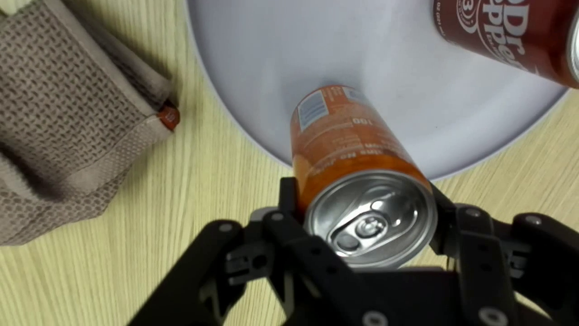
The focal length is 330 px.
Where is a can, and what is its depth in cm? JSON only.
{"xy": [367, 205], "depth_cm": 13.6}
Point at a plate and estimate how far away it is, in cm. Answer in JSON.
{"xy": [457, 102], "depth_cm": 24.2}
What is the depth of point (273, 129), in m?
0.238
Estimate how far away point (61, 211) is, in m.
0.228
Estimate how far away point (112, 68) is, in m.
0.190
